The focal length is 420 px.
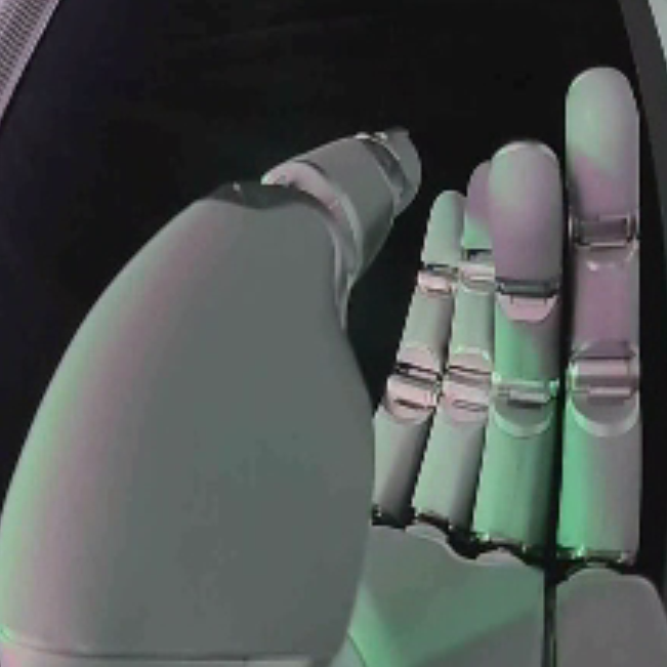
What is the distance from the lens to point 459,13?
73.5cm

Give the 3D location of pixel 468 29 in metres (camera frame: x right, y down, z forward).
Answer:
(0.276, -0.482, 0.723)

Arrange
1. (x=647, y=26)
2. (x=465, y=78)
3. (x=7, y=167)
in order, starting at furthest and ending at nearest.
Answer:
(x=7, y=167), (x=465, y=78), (x=647, y=26)

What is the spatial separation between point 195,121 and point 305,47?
27.9 centimetres

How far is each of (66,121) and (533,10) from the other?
48.32 inches

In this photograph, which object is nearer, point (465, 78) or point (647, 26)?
point (647, 26)

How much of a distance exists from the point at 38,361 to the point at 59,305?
11.9cm

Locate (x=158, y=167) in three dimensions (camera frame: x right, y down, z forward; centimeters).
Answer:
(-39.1, -29.1, 85.0)

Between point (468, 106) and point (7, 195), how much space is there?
127.7 centimetres

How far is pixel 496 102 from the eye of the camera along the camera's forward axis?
68.2 cm

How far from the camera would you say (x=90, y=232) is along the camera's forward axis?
868 mm

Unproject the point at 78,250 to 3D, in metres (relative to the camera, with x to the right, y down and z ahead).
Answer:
(-0.601, -0.146, 0.868)

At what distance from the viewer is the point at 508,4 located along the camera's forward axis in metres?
0.713

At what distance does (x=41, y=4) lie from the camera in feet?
3.970

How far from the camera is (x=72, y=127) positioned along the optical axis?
0.977 metres

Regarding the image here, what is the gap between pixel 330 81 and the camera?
779mm

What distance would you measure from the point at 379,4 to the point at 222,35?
15.18 inches

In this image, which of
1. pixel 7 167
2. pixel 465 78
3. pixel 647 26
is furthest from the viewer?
pixel 7 167

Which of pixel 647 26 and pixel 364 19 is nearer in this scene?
pixel 647 26

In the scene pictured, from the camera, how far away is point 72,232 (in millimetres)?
888

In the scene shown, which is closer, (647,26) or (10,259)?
(647,26)

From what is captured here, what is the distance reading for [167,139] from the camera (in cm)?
86.1

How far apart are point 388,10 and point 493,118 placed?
0.312 metres
